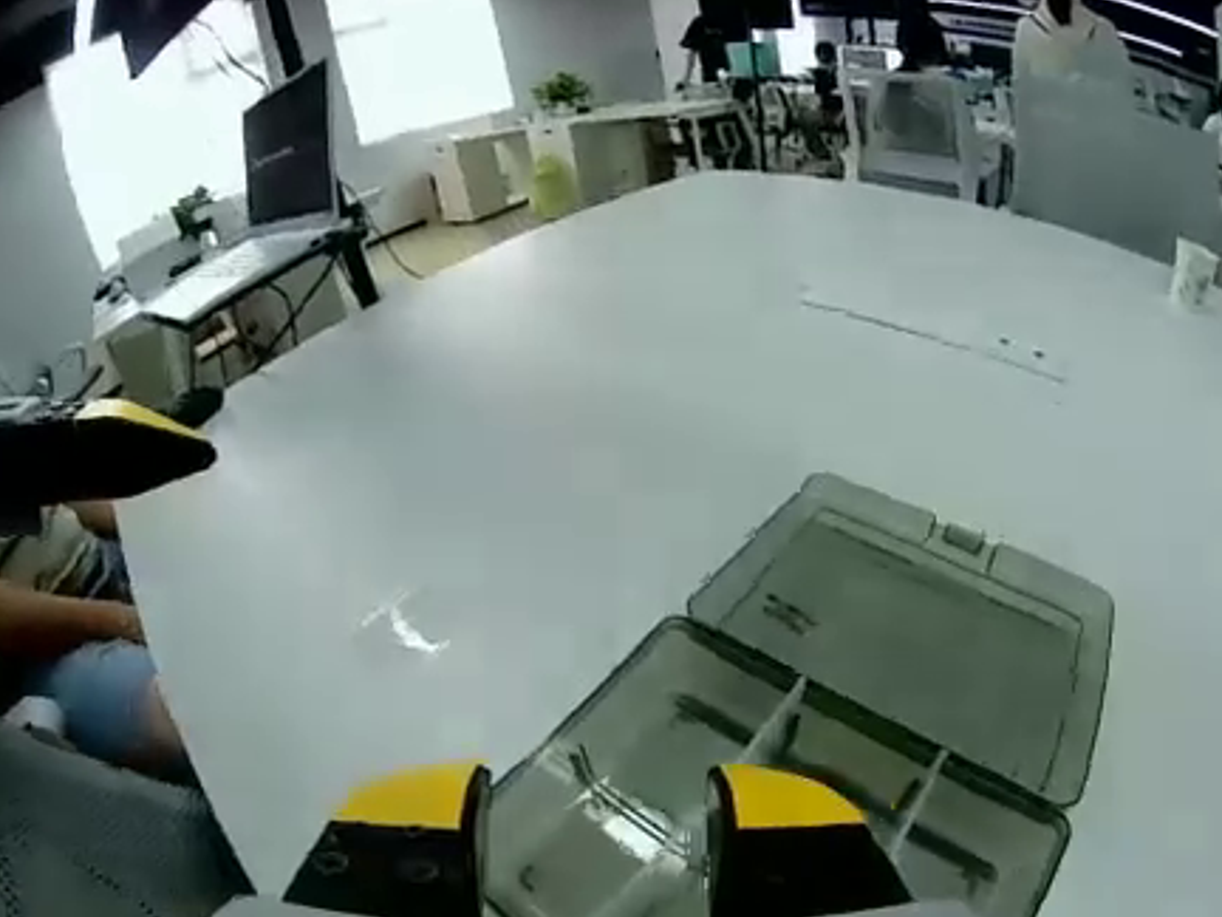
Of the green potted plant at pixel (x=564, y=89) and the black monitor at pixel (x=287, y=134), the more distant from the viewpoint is the green potted plant.
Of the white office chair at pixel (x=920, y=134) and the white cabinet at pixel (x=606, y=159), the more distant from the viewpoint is the white cabinet.
